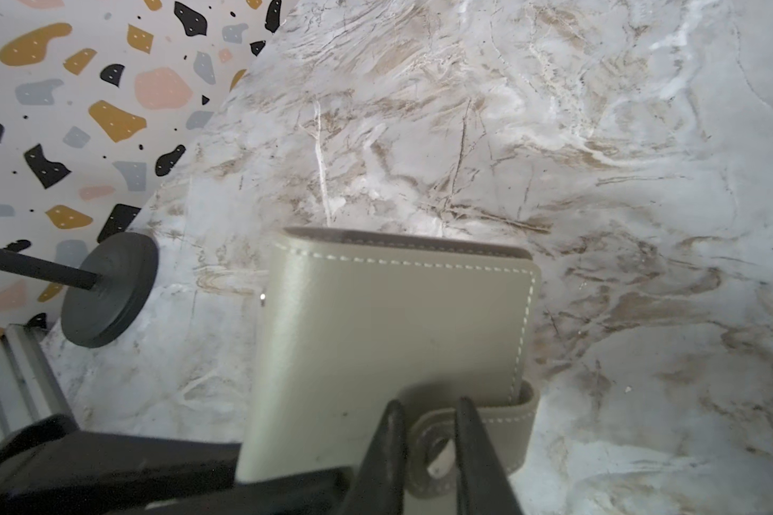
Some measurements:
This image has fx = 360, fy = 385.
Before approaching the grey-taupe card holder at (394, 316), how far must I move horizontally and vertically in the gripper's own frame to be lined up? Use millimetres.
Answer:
left by 8 millimetres / up by 27 millimetres
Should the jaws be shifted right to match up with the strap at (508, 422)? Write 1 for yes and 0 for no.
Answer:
1
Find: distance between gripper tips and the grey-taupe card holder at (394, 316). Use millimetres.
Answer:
roughly 29 millimetres
